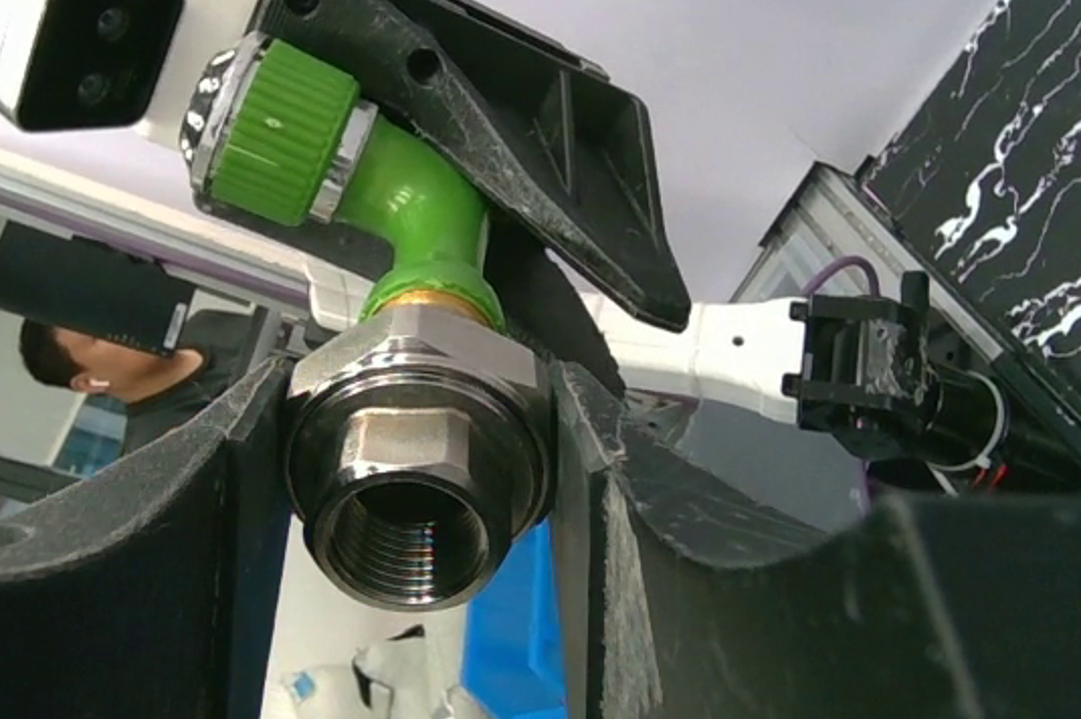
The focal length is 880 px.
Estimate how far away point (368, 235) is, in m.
0.22
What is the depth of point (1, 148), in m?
0.73
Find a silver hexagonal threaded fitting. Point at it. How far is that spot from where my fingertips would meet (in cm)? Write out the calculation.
Where the fingertips would meet: pixel (422, 381), depth ≈ 14.9 cm
Silver hexagonal threaded fitting: pixel (421, 439), depth ≈ 11.6 cm
Ahead = object depth − fingertip depth = 11.6 − 14.9 = -3.3 cm
Right of the fingertips ≈ 0.2 cm
Down from the fingertips ≈ 0.4 cm
Distance = √(ahead² + right² + down²) = √((-3.3)² + 0.2² + 0.4²) = 3.3 cm
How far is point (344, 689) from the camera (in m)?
2.22
